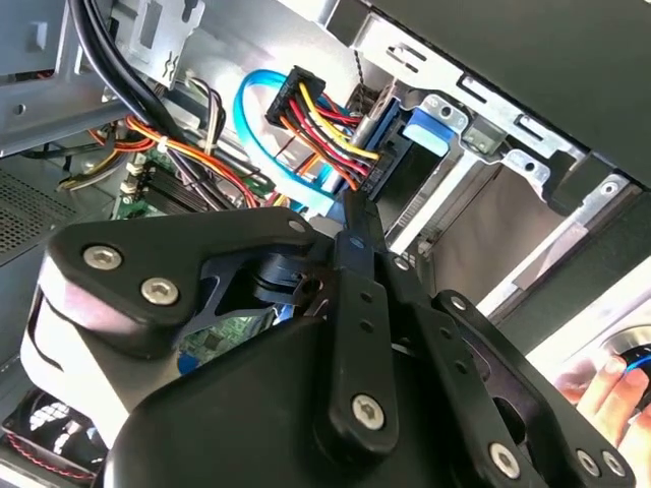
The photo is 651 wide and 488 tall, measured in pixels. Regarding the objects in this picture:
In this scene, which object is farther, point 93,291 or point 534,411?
point 534,411

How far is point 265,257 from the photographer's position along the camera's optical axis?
4.20 inches

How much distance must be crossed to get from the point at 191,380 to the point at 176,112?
0.963 feet

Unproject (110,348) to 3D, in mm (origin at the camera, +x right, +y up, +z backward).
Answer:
(-37, -18, -69)

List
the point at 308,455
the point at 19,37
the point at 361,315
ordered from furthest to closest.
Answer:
the point at 19,37 → the point at 361,315 → the point at 308,455

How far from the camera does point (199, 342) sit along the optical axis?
42.1cm

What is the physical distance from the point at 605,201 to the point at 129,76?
21.7cm

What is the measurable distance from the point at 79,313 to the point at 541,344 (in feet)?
0.516

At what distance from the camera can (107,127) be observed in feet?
0.943

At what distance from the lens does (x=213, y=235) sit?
0.308 feet

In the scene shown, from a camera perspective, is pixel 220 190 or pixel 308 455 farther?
pixel 220 190

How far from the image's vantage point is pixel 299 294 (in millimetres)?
111

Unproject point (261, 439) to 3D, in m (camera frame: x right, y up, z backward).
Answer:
(-0.009, -0.030, -0.060)

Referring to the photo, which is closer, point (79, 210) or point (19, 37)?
point (19, 37)

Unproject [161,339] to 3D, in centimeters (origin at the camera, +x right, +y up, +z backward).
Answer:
(-2.8, -1.7, -6.9)

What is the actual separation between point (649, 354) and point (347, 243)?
13.03 inches

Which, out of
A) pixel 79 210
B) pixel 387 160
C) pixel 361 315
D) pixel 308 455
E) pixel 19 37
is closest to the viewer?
pixel 308 455

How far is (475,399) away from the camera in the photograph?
77 millimetres

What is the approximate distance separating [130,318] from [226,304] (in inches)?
1.59

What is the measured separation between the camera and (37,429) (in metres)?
0.312

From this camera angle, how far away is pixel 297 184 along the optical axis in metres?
0.155

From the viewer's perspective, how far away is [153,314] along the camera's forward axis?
0.221ft

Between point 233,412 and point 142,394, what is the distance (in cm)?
1.6
